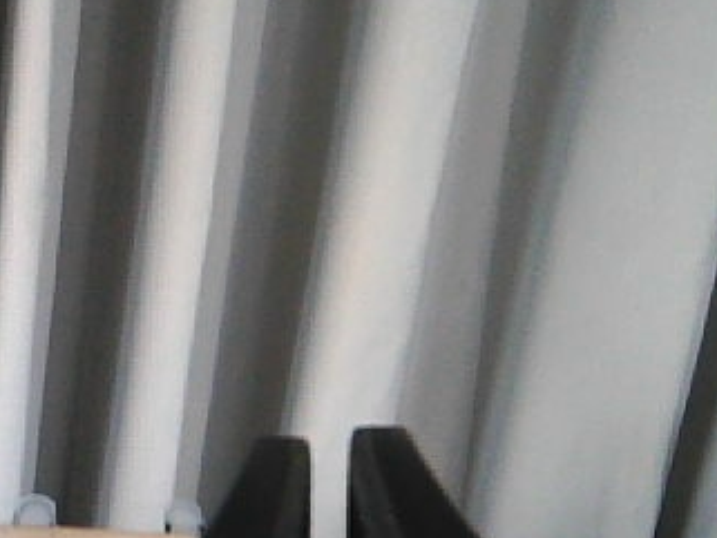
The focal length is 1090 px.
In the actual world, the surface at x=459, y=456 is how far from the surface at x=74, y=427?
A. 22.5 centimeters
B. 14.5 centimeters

A

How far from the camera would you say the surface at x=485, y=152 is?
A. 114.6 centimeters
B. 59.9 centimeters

B

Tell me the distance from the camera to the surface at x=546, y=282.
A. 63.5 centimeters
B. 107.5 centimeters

A

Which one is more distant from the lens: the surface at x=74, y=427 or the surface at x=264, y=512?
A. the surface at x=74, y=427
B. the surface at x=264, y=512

A

